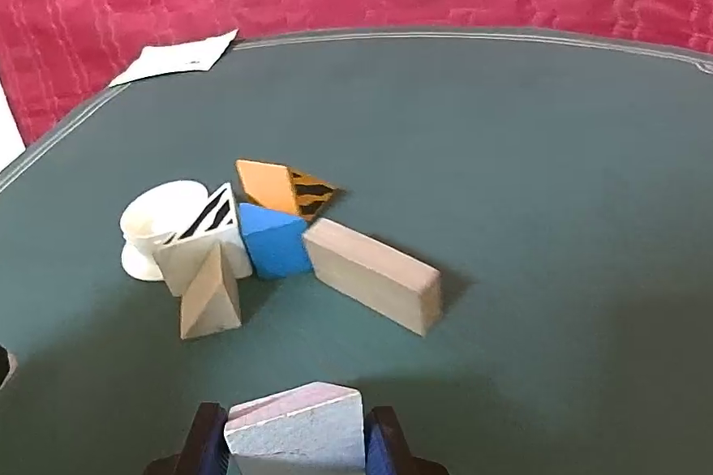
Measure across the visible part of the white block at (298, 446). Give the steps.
True span ≈ 2.9 cm
Edges: (238, 465), (361, 428)
Span in the image = √((361 - 238)² + (465 - 428)²) = 128 px
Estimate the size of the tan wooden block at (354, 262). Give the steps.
True span ≈ 6.3 cm
Edges: (304, 235), (441, 309)
Span in the image = √((441 - 304)² + (309 - 235)²) = 156 px
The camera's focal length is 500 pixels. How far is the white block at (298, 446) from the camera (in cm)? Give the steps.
Depth = focal length · true span / span in the image = 500 · 2.9 / 128 = 11.3 cm
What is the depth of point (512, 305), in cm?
19.2
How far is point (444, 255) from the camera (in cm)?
22.2
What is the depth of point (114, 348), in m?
0.22
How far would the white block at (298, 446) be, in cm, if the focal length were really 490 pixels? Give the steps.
Depth = focal length · true span / span in the image = 490 · 2.9 / 128 = 11.1 cm
